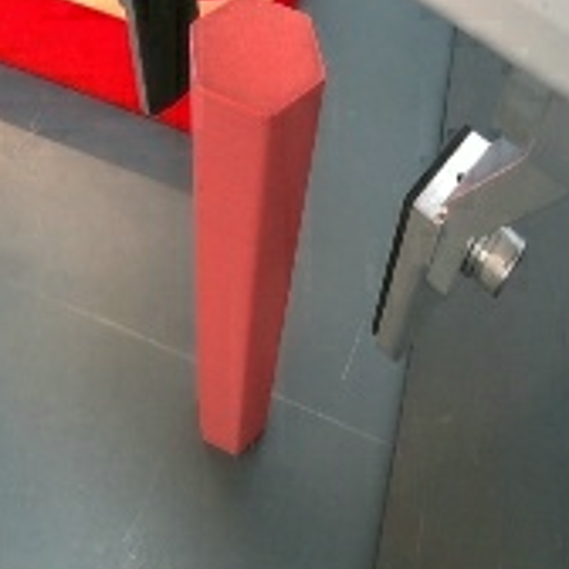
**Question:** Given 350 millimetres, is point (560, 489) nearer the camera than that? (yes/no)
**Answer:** Yes

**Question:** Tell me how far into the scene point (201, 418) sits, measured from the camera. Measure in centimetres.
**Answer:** Around 22.5 centimetres

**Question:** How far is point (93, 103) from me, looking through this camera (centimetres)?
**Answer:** Around 31.5 centimetres

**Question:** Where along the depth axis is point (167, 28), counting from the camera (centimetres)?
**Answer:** Around 15.4 centimetres

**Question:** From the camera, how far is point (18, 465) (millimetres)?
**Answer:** Around 220 millimetres

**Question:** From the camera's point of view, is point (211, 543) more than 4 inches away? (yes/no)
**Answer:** Yes

